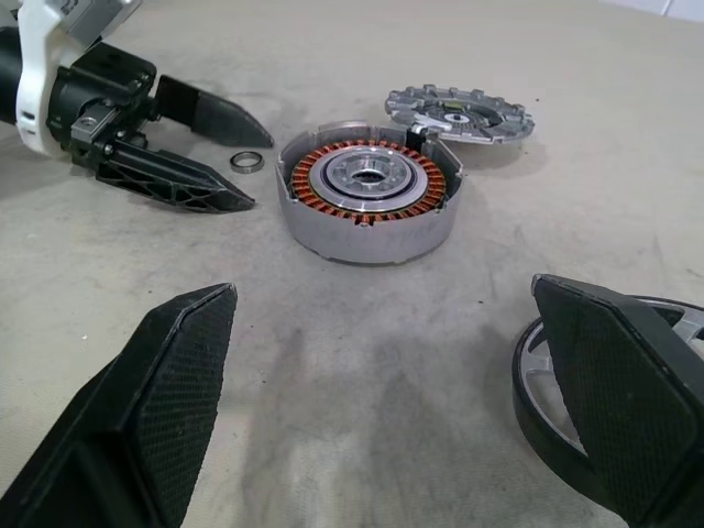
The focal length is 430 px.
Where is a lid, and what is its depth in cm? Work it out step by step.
Location: (473, 116)
Edges: (385, 106), (533, 123)
Span in the image = sqrt((533 - 385)**2 + (123 - 106)**2) = 149 px
True span ~ 8.9 cm
Distance = focal length * true span / span in the image = 430 * 8.9 / 149 = 25.7 cm
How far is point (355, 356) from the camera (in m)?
0.168
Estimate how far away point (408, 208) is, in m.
0.195
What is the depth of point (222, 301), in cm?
9.3
